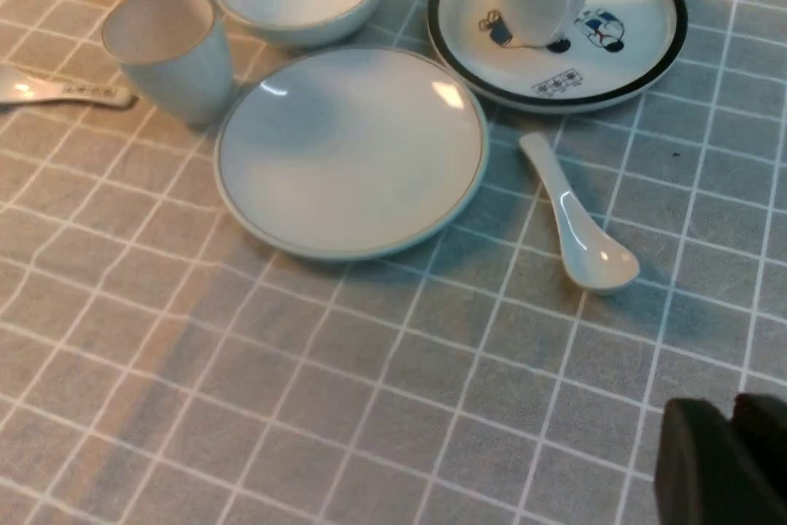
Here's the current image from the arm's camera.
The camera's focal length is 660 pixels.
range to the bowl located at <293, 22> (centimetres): 52.3
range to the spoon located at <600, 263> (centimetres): 40.0
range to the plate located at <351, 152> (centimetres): 45.6
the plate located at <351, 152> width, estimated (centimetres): 18.1
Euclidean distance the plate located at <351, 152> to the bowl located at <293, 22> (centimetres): 14.4
